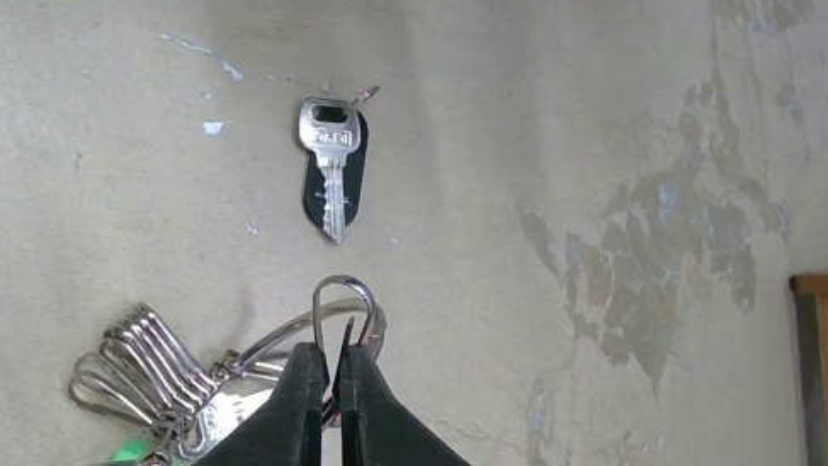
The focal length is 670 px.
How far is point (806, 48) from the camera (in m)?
0.403
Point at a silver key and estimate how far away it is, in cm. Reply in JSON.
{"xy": [328, 123], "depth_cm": 25.0}
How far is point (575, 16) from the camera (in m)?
0.313
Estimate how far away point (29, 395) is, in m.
0.203
